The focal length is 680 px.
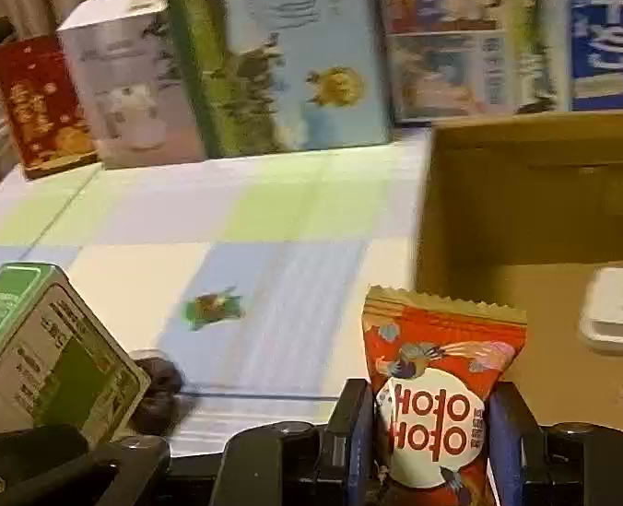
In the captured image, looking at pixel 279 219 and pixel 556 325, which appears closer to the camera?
pixel 556 325

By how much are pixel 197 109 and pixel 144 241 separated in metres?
0.163

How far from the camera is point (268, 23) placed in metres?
0.656

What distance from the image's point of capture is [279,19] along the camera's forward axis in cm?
65.2

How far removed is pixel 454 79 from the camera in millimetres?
692

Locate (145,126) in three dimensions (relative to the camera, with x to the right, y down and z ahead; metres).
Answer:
(-0.190, -0.140, 0.755)

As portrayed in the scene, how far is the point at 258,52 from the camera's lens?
67.6 centimetres

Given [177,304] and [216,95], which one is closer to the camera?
[177,304]

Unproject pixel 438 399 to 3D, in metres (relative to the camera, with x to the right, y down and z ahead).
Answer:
(0.026, 0.030, 0.138)

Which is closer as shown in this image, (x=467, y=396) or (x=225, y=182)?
(x=467, y=396)

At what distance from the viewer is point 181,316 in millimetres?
565

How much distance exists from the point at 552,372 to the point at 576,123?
0.171 metres

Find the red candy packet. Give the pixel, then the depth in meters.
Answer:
(436, 429), 0.135 meters

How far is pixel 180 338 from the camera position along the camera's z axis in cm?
54.3

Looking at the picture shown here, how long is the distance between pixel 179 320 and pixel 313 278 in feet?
0.384

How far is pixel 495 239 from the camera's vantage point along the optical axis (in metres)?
0.511

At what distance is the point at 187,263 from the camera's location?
2.040 feet

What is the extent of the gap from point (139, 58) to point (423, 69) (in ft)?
0.993
